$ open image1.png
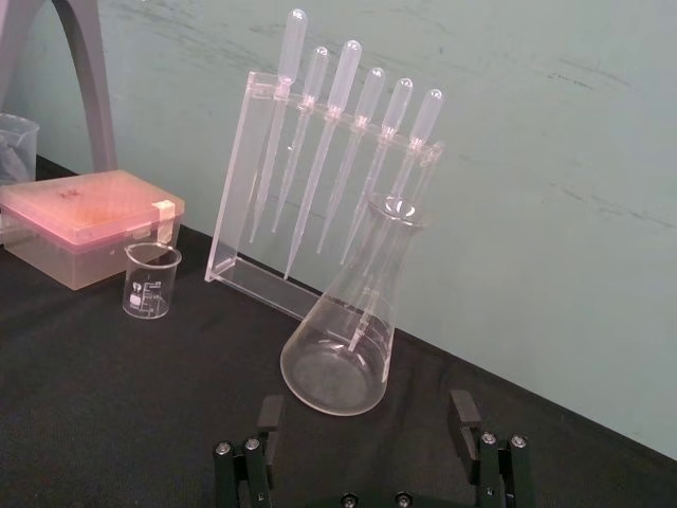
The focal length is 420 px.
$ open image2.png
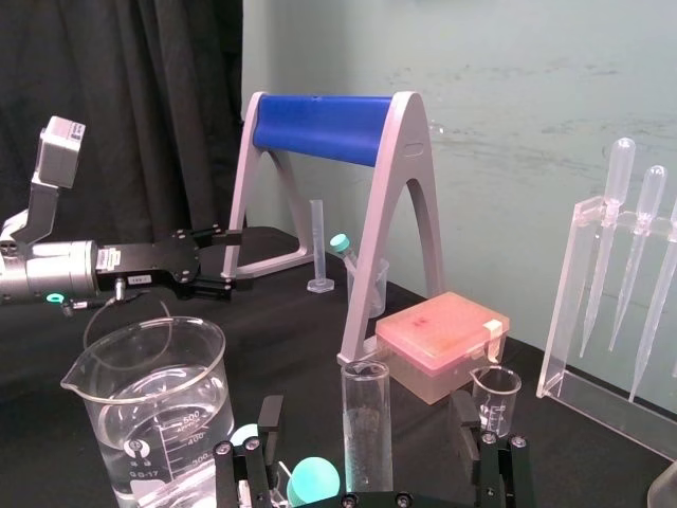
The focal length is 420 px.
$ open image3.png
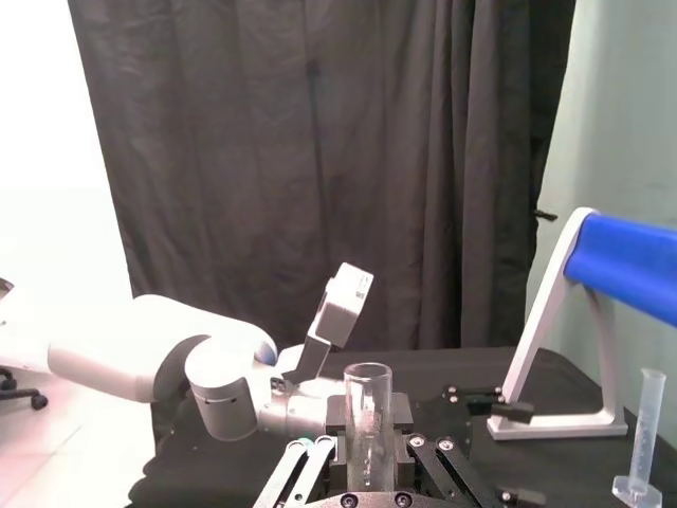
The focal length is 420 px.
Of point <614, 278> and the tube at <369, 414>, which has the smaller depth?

tube at <369, 414>

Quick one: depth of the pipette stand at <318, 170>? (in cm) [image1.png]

35

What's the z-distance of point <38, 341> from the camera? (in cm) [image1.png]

27

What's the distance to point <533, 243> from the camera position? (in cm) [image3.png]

91

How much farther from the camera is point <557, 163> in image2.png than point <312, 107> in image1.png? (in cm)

33

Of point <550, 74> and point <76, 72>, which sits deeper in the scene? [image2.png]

point <76, 72>

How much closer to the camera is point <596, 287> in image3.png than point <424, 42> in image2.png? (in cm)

40

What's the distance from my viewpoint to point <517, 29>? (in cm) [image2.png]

66

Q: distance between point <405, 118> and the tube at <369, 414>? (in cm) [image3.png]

101

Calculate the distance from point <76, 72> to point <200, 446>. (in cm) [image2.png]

110

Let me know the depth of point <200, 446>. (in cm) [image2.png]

26

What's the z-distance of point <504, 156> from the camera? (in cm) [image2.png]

73

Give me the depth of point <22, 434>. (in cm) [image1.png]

22

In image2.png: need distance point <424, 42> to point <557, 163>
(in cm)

35

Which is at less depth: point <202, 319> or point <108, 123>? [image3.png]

point <202, 319>

